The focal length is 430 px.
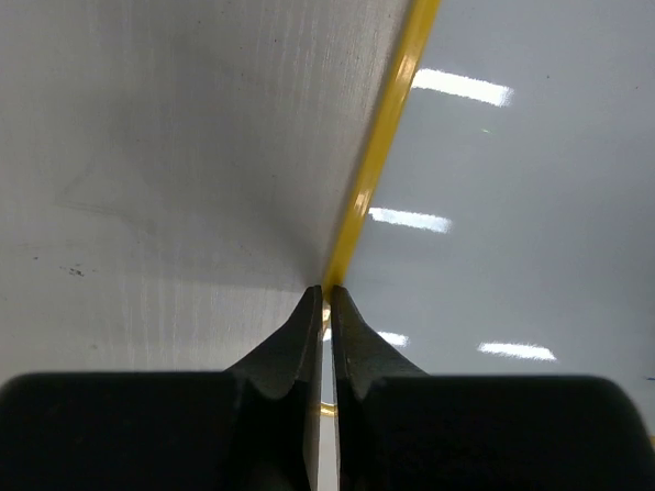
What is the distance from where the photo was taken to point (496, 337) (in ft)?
0.562

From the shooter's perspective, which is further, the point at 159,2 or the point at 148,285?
the point at 148,285

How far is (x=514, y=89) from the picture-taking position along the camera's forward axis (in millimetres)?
123

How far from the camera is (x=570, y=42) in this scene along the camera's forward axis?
117 millimetres

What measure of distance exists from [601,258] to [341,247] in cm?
9.7

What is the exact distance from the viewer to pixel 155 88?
0.115 meters

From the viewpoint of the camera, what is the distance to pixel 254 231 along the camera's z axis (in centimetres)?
13.9

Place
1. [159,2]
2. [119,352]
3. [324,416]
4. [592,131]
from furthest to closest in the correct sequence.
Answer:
[119,352]
[592,131]
[159,2]
[324,416]

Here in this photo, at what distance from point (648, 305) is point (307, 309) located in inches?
5.67

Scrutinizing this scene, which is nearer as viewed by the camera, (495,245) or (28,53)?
(28,53)

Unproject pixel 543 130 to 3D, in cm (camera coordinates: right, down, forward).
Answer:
(6.5, -3.5, 12.9)

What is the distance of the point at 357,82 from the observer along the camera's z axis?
11.9 centimetres

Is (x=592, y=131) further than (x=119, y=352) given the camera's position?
No

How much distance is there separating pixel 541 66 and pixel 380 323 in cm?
9.9

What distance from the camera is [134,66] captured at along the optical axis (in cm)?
11.2

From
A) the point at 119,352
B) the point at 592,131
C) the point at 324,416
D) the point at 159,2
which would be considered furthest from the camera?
the point at 119,352

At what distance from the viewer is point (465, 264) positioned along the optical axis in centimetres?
15.2

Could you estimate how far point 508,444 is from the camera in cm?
2.9

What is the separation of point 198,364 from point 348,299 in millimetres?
74

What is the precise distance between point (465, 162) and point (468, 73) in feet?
0.086

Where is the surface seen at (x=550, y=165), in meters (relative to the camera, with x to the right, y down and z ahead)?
(0.071, -0.025, 0.135)

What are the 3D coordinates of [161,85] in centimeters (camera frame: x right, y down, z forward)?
(-4.5, -4.3, 11.5)

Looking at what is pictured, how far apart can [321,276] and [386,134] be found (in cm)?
5.3
